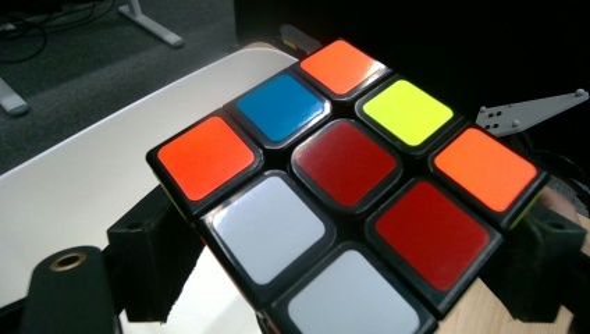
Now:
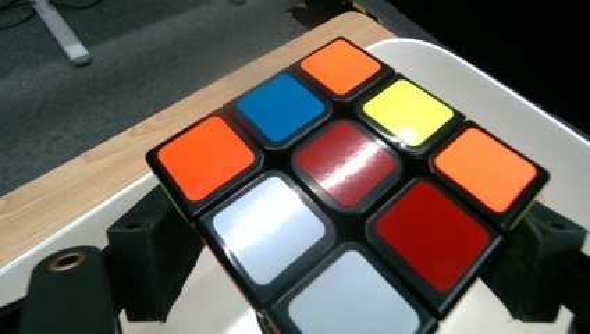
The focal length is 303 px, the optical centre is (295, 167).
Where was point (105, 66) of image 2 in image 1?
[45, 114]
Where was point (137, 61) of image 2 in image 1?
[79, 107]
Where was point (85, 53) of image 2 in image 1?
[23, 103]
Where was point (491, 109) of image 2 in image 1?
hidden
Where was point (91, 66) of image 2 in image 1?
[29, 115]
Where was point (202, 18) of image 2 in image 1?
[143, 63]
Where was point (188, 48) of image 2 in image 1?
[131, 90]
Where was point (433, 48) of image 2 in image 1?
[276, 52]
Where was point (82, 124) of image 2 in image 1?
hidden
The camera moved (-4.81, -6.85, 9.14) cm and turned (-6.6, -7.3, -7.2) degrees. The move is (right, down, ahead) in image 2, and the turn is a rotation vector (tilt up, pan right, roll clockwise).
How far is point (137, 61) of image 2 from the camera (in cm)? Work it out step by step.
In image 1: (79, 107)
Lens distortion: small
With the camera's turn undone = (79, 107) rotated by (6.6, 7.3, 7.2) degrees = (137, 52)
Parallax in y = 52 - 61 = -9 px, too small to triangulate
Depth: about 120.8 cm
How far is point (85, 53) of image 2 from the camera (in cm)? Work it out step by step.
In image 1: (23, 103)
Lens distortion: small
With the camera's turn undone = (23, 103) rotated by (6.6, 7.3, 7.2) degrees = (89, 44)
Parallax in y = 44 - 53 = -9 px, too small to triangulate
Depth: about 115.7 cm
